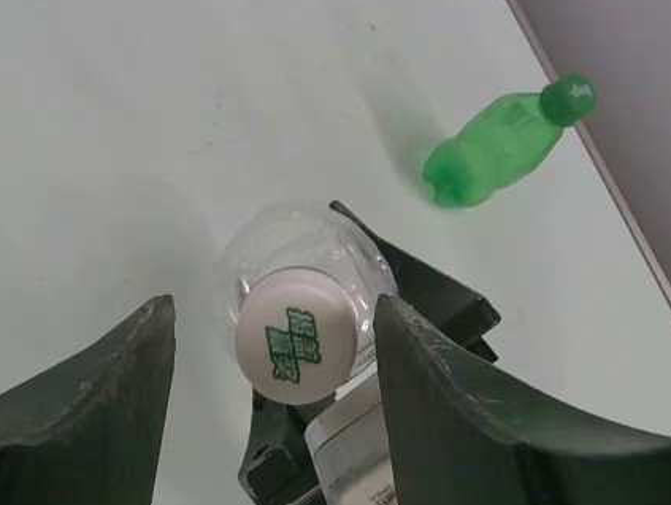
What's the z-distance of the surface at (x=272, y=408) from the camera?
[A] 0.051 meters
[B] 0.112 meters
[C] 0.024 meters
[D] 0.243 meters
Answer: [D] 0.243 meters
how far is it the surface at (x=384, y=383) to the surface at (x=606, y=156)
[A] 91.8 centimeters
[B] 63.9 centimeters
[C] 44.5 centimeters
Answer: [B] 63.9 centimeters
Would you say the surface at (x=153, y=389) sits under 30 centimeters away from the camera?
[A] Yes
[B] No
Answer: [A] Yes
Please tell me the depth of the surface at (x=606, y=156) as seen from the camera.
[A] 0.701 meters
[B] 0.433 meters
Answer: [A] 0.701 meters
